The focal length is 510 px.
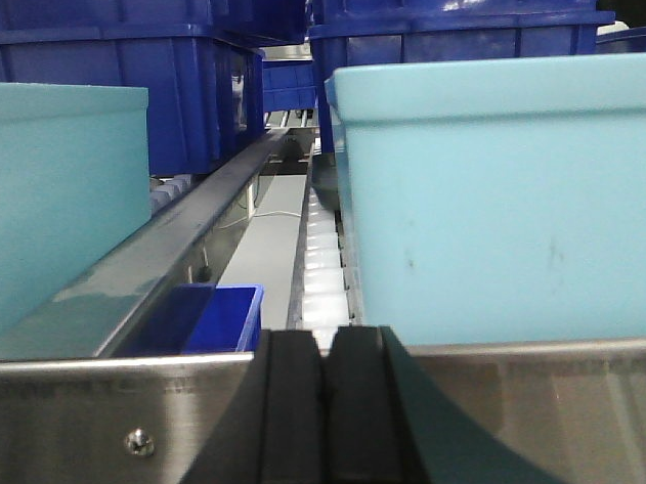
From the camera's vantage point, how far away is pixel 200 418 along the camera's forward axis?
192mm

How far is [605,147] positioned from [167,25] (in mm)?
497

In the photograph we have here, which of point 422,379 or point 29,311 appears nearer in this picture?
point 422,379

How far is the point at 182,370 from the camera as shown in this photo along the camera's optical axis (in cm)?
19.0

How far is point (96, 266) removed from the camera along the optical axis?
0.316 metres

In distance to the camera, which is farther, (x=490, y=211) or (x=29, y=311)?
(x=29, y=311)

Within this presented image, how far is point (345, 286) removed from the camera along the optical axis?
1.053ft

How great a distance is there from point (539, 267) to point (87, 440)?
19.1 cm

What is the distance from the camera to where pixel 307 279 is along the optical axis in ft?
1.087

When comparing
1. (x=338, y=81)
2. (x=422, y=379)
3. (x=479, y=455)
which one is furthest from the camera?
(x=338, y=81)

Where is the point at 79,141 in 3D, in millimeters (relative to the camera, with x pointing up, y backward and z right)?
(64, -319, -154)

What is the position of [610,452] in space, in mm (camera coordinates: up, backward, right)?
(-82, -200, 111)

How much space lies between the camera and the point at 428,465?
67mm

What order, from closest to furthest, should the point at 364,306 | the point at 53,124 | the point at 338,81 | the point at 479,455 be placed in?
the point at 479,455 < the point at 338,81 < the point at 364,306 < the point at 53,124

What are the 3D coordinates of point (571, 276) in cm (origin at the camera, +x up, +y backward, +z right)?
(-1.5, -22.1, 10.8)

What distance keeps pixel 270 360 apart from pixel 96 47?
22.77 inches

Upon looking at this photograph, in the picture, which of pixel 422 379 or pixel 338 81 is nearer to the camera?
pixel 422 379

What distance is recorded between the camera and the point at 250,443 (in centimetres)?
7.8

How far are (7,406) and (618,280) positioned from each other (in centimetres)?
25.1

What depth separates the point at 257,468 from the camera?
0.239 feet

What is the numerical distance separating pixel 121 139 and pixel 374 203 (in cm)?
25.3

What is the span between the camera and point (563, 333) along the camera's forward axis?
232mm

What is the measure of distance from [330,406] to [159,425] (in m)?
0.122
